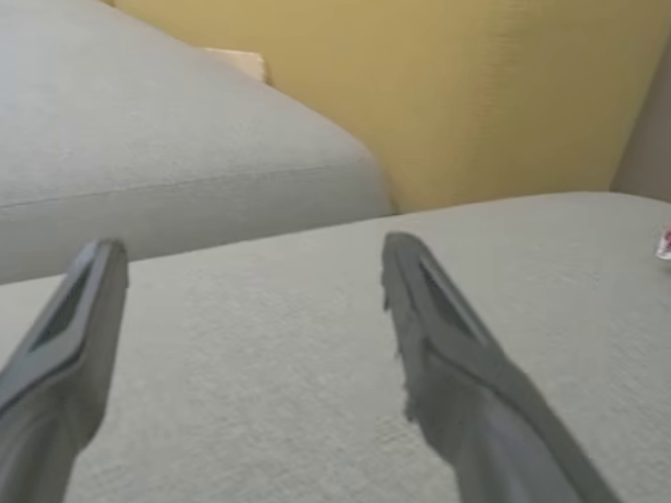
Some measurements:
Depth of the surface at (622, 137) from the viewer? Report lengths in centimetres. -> Roughly 85.0 centimetres.
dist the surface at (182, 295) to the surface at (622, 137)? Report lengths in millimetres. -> Close to 700 millimetres.
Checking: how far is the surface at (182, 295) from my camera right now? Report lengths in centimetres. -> 32.6 centimetres.
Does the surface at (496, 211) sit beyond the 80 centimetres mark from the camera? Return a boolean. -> False
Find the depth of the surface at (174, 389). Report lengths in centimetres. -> 25.8 centimetres or so.
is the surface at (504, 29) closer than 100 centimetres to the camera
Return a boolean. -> True
